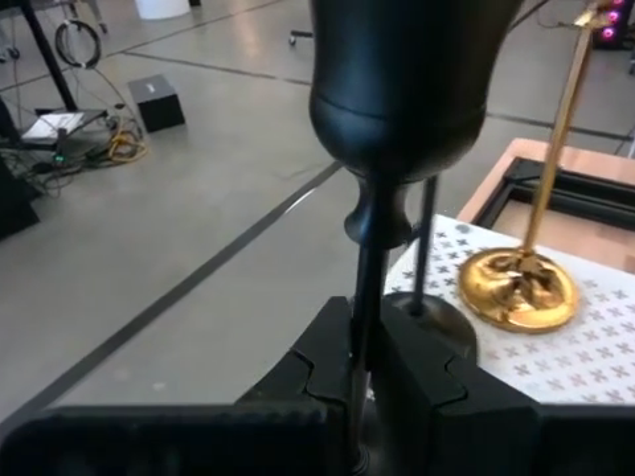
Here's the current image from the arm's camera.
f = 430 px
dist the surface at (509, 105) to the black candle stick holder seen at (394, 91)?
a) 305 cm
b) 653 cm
a

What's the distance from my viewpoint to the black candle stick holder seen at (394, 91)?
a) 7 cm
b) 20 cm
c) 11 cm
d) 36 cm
a

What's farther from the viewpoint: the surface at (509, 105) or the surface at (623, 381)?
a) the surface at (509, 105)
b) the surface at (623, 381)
a

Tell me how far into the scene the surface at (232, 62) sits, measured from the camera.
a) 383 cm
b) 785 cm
a

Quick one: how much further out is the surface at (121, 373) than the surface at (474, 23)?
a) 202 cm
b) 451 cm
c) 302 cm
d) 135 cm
d

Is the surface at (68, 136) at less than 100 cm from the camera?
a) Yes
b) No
b

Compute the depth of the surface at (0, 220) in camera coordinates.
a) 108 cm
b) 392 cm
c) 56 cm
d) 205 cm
d

